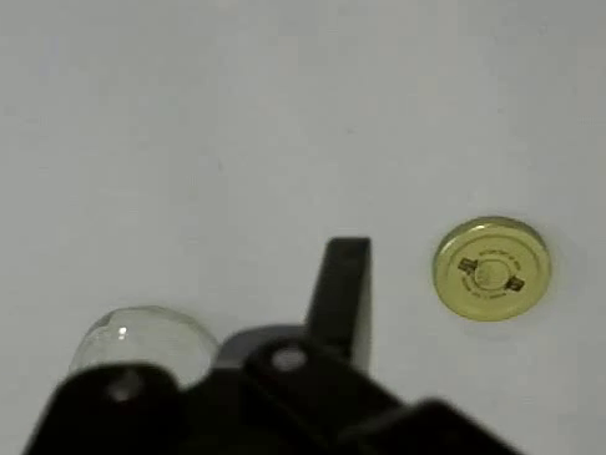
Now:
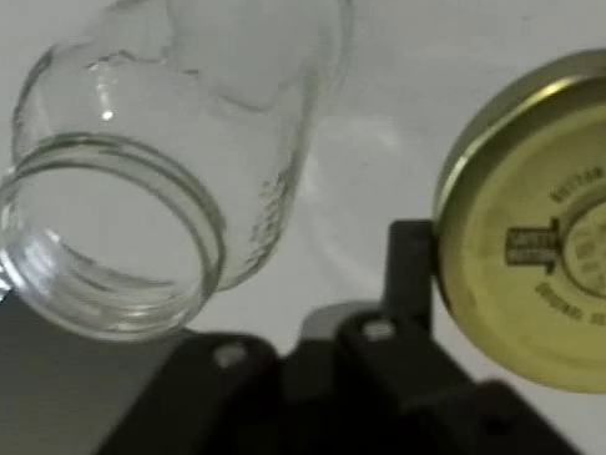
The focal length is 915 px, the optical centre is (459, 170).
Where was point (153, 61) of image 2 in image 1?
out of view
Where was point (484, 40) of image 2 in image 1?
hidden
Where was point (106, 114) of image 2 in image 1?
out of view
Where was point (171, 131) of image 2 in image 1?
out of view
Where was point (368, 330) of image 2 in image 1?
on the gripper
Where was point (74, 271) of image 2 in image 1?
out of view
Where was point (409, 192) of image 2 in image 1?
out of view
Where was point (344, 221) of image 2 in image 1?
out of view
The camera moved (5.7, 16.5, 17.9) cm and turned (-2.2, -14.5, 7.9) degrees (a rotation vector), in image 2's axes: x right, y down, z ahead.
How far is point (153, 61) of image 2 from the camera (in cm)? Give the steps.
Match in image 1: out of view, so can't triangulate
Depth ≈ 25.3 cm
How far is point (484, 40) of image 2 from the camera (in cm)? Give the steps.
Match in image 1: hidden, so can't triangulate
Depth ≈ 38.6 cm
